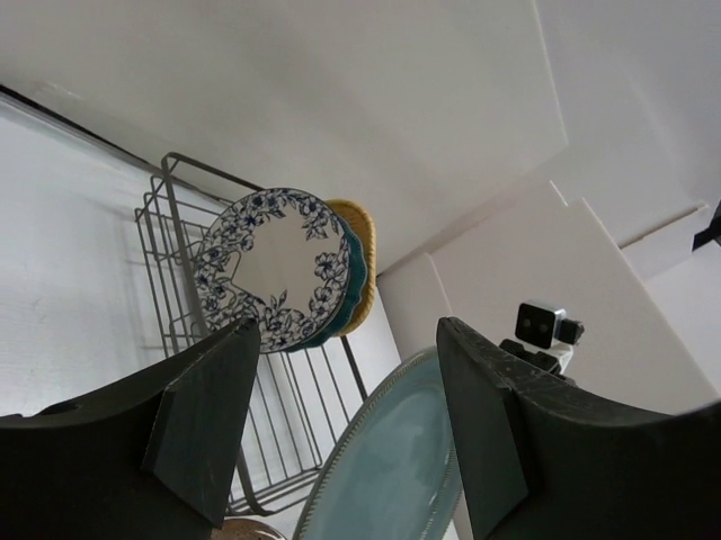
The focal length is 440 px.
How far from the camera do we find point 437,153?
815 millimetres

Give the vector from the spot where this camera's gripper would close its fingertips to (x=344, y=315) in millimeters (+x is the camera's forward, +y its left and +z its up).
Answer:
(414, 19, -34)

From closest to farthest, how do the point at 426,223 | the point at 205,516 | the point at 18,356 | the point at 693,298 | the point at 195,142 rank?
the point at 205,516
the point at 18,356
the point at 195,142
the point at 426,223
the point at 693,298

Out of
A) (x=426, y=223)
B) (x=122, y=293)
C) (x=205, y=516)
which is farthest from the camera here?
(x=426, y=223)

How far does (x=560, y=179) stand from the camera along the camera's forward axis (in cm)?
104.7

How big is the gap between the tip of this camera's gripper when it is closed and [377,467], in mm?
150

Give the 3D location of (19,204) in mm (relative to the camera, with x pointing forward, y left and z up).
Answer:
(438, 346, 73)

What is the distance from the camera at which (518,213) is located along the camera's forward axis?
1002mm

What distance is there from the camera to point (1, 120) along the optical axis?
46.6 centimetres

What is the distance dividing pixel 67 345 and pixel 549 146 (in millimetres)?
891

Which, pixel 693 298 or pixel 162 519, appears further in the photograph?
pixel 693 298

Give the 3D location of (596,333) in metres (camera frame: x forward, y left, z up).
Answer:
(0.852, -0.453, -0.112)

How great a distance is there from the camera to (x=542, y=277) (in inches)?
36.92

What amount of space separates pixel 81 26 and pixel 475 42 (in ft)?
1.622

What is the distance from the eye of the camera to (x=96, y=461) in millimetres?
60

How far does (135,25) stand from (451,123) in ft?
1.596

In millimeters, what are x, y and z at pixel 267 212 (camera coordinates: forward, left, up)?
(578, 126, 84)

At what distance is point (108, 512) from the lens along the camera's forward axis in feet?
0.218

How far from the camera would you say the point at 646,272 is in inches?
77.43

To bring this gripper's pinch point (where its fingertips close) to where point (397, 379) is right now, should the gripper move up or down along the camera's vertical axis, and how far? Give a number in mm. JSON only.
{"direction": "down", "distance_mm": 42}

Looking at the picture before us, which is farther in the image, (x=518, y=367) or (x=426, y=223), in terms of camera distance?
(x=426, y=223)

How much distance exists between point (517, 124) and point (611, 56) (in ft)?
0.610

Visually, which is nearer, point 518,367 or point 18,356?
point 518,367

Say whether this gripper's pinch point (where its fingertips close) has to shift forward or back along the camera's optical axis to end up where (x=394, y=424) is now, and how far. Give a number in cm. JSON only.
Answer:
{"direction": "forward", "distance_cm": 11.4}

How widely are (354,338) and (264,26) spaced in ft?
1.858

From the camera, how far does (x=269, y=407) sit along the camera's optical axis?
0.598m

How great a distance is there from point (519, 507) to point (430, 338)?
98.0 cm
